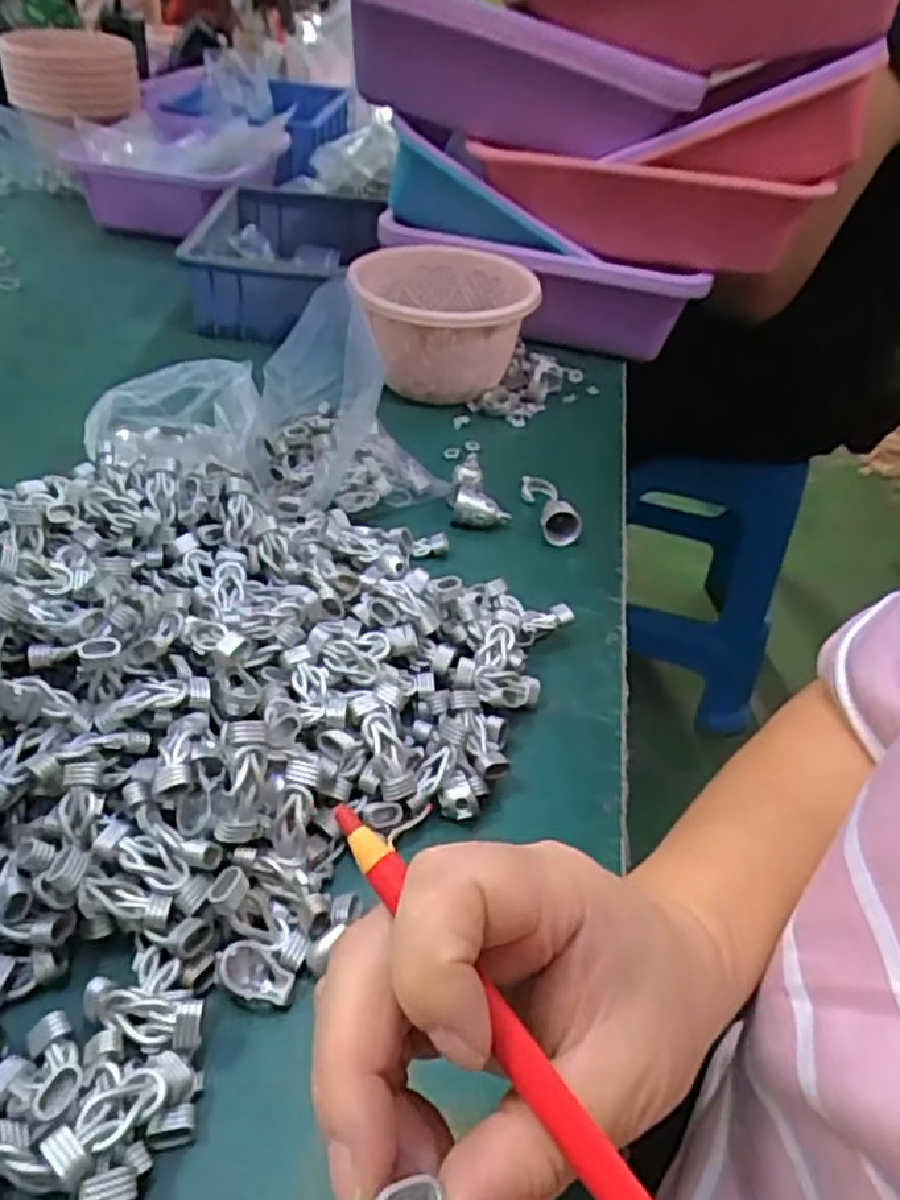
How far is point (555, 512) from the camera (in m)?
0.55
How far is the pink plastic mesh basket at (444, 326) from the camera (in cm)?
64.2
